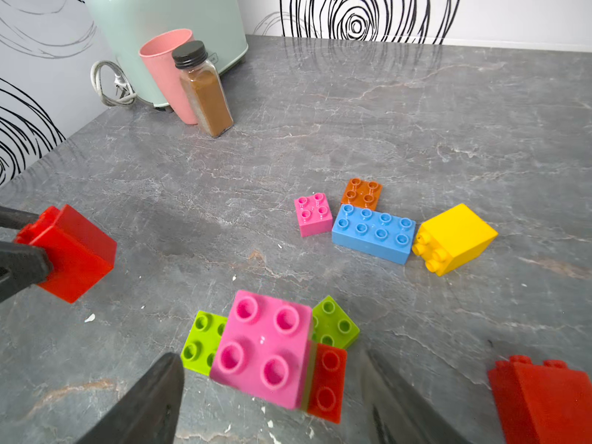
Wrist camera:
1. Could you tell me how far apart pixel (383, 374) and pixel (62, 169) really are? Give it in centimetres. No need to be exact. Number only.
52
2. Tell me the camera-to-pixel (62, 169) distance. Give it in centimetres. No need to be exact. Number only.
37
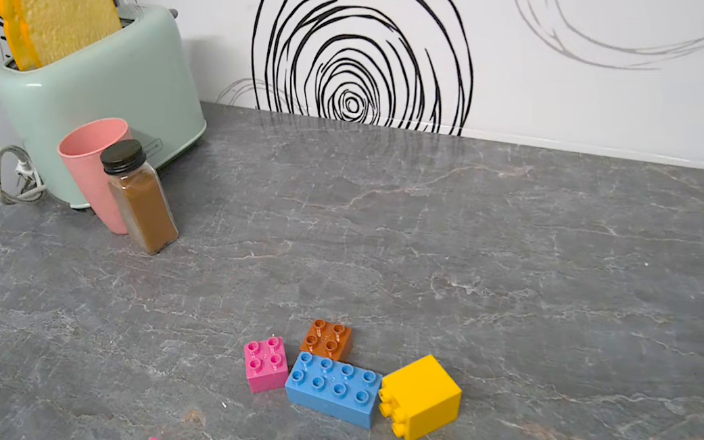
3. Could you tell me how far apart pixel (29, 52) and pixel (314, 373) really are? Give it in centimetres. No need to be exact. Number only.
44
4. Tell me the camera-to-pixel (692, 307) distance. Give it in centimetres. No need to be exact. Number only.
38
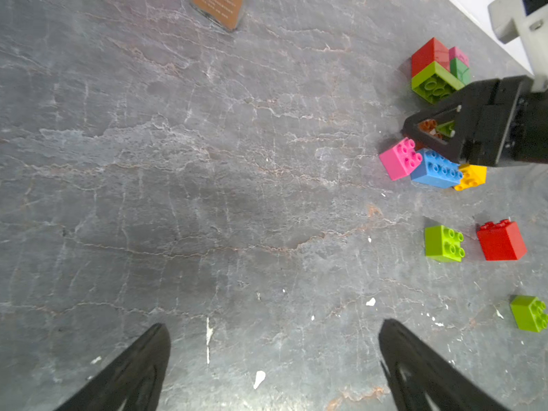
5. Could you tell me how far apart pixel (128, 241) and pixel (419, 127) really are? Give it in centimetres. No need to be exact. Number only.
30
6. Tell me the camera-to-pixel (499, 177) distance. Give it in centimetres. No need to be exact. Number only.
38
